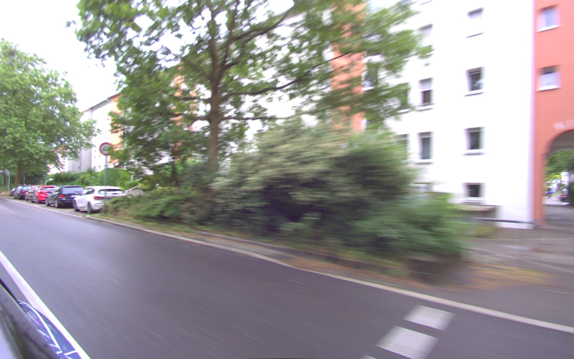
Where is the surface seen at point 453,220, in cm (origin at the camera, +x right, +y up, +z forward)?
(288, -70, 503)

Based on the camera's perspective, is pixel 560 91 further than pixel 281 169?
Yes

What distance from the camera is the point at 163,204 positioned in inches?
372

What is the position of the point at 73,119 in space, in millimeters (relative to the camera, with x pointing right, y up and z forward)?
(-29261, 8025, 41638)

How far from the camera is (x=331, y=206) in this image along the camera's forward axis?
5.60 metres

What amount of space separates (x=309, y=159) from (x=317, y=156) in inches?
6.5

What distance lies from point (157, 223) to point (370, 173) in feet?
23.4

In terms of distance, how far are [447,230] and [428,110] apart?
1166 centimetres

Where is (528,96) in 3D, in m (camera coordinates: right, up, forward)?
(10.12, 3.27, 12.28)

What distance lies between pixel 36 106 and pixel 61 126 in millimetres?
3304

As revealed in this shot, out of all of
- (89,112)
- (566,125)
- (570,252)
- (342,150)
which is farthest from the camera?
(89,112)

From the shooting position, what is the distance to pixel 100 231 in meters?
9.65

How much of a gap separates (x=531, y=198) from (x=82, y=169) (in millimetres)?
61428

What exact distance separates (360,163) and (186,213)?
17.3 feet

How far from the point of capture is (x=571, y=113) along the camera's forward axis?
41.6 feet

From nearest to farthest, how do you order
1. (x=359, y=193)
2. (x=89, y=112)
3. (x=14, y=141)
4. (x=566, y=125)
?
(x=359, y=193) → (x=566, y=125) → (x=14, y=141) → (x=89, y=112)

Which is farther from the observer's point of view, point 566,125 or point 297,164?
point 566,125

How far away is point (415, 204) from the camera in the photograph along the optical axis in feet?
17.7

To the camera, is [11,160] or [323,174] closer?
[323,174]

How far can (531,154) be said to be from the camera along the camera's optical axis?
12190mm

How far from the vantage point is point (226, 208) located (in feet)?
26.0

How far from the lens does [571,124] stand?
12682 mm

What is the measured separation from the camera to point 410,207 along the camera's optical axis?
5.40 meters
